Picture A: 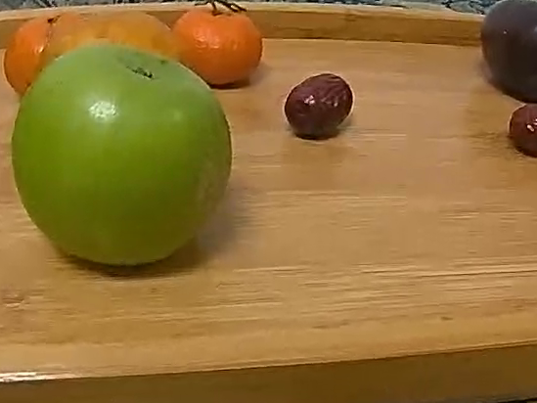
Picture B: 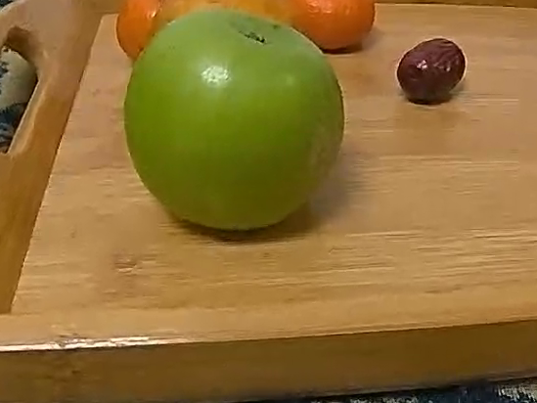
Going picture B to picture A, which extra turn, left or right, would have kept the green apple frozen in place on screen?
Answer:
Left
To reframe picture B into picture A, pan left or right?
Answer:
Right
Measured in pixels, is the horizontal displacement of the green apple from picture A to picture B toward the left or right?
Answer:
Right
